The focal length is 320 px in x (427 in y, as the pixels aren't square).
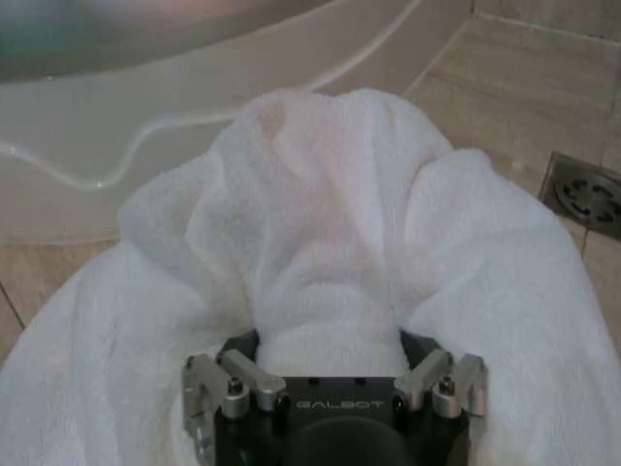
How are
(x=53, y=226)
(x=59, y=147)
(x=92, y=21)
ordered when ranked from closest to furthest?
(x=92, y=21) < (x=59, y=147) < (x=53, y=226)

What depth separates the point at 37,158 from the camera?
1.067ft

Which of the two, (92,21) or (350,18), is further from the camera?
(350,18)

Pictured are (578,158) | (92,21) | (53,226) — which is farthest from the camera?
(578,158)

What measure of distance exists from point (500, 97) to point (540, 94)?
0.069 m

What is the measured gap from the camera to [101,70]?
0.965ft

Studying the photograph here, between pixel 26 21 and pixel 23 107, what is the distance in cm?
6.5

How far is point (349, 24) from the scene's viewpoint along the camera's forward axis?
41.9cm

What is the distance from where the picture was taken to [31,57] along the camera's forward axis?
0.914ft

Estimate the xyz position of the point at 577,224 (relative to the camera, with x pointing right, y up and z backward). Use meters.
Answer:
(0.317, 0.010, -0.374)

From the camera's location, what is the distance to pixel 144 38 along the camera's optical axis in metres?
0.295

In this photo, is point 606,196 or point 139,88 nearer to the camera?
point 139,88

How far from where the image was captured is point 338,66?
1.392 feet

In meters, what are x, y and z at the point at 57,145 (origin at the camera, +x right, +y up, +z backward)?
(-0.265, 0.070, -0.320)

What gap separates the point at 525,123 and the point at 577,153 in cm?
7.7

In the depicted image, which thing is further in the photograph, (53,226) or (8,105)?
(53,226)

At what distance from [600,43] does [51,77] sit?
0.861 metres

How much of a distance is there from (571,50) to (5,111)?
86.5 cm

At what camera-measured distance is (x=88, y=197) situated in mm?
352

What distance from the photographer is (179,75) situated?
1.053 ft

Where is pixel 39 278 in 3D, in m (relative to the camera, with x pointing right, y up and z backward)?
(-0.329, -0.038, -0.369)

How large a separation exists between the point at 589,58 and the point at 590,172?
0.886 feet

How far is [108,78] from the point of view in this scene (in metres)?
0.298
